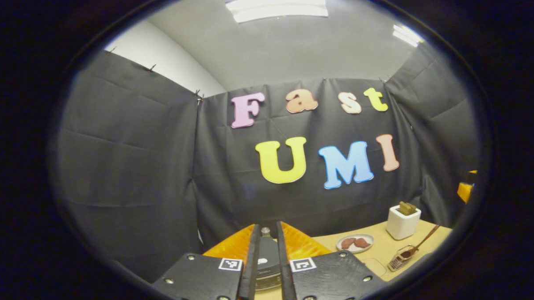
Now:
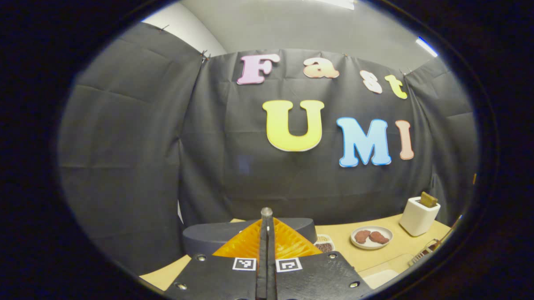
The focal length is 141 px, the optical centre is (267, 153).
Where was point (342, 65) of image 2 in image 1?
[321, 91]
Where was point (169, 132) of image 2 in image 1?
[183, 174]
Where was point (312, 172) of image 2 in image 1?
[302, 196]
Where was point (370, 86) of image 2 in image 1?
[348, 108]
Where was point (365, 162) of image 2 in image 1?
[348, 182]
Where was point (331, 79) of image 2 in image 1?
[311, 111]
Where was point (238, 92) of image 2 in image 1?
[233, 135]
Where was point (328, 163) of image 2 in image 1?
[315, 187]
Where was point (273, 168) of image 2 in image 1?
[270, 196]
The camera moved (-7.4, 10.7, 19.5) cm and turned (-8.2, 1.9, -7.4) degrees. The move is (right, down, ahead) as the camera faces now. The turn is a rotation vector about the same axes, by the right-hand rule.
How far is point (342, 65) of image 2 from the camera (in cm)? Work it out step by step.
In image 1: (321, 91)
Lens distortion: too large to triangulate
Estimated depth ≈ 76.4 cm
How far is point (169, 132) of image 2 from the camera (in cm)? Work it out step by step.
In image 1: (183, 174)
Lens distortion: too large to triangulate
Estimated depth ≈ 69.9 cm
